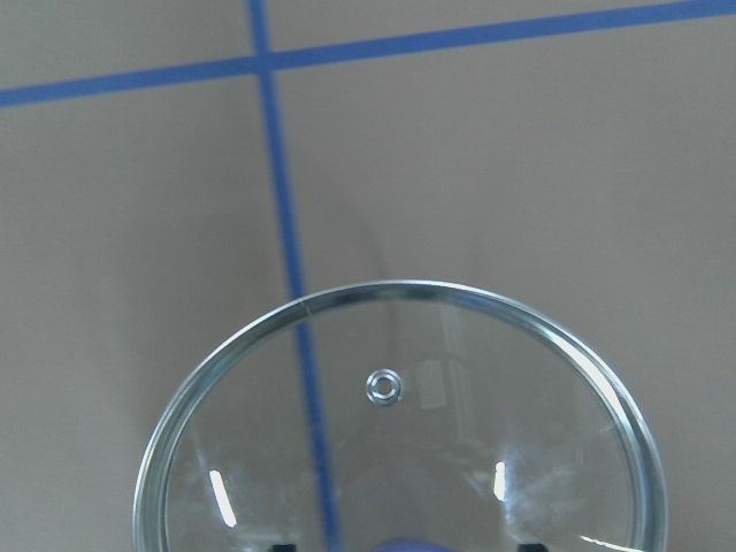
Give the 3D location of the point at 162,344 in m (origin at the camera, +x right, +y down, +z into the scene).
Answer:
(-0.125, 0.040, 0.326)

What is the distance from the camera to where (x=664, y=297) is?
310mm

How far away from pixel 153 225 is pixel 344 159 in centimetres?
12.1

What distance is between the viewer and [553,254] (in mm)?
310

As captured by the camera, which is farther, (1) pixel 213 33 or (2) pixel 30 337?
(2) pixel 30 337

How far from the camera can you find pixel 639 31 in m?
0.298

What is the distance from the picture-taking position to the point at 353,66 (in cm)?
30.6

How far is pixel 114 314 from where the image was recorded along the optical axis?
32.6cm

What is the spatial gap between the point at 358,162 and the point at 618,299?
17.1cm

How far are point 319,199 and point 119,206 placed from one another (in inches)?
4.75

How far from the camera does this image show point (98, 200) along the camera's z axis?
32.0 centimetres

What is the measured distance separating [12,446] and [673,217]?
42.6cm

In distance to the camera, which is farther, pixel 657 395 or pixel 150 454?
pixel 657 395

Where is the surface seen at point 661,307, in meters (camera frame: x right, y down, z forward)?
(0.171, 0.017, 0.310)

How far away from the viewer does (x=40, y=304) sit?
32.7 cm

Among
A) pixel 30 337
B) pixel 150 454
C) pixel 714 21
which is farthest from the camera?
pixel 30 337

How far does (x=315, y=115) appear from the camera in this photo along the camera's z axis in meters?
0.309

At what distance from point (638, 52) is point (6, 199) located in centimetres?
38.0

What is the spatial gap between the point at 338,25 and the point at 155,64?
0.358 feet

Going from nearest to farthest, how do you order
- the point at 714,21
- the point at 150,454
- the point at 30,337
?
1. the point at 150,454
2. the point at 714,21
3. the point at 30,337

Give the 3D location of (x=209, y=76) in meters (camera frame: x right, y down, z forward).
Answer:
(-0.092, -0.117, 0.310)

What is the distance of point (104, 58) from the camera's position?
31.2cm
